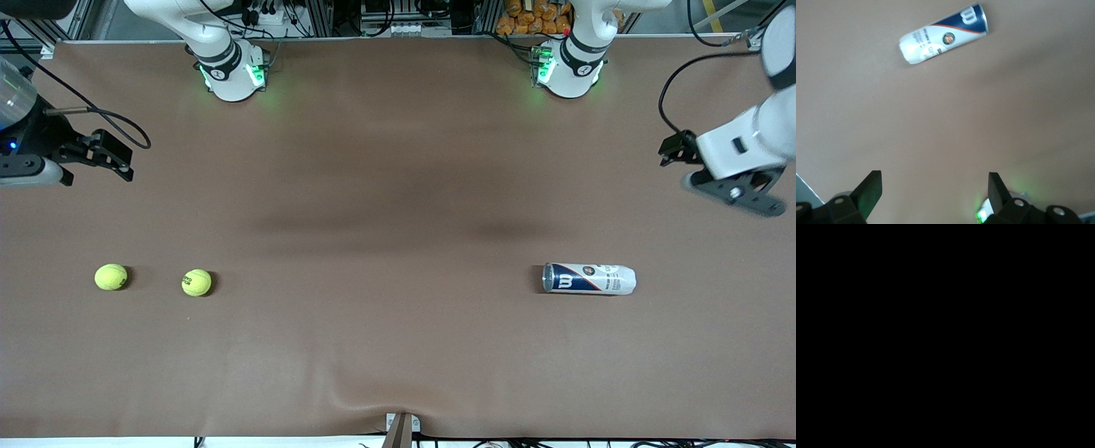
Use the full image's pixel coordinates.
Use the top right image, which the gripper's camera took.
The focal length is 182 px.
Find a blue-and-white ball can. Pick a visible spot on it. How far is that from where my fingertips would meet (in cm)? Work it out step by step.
Where the fingertips would meet: pixel (935, 182), depth ≈ 16.4 cm
Blue-and-white ball can: pixel (943, 40), depth ≈ 42.3 cm
Forward = object depth - fingertip depth = 42.3 - 16.4 = 25.9 cm
Right of the fingertips ≈ 0.2 cm
Down from the fingertips ≈ -23.6 cm
Distance = √(forward² + right² + down²) = √(25.9² + 0.2² + (-23.6)²) = 35.0 cm
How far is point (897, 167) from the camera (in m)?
0.65
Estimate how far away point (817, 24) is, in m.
0.48
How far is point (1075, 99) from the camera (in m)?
0.54
